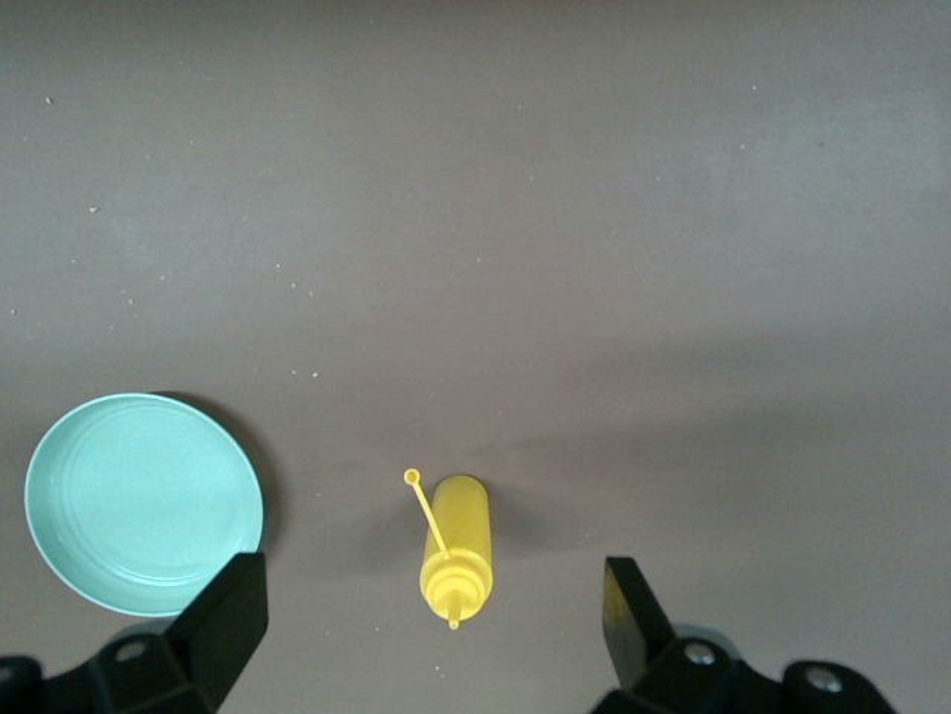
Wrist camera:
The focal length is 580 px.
- What is the lateral distance, with direction, from the gripper tips to the mint-green plate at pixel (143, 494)? No need to be exact. Spell it out.
- left: twenty-eight centimetres
- Say whether the yellow bottle is less than 10 centimetres from the pincer tips. Return a boolean.
- false
- Camera-to-mint-green plate range? No need to be exact. Spell it out.
- fifty centimetres
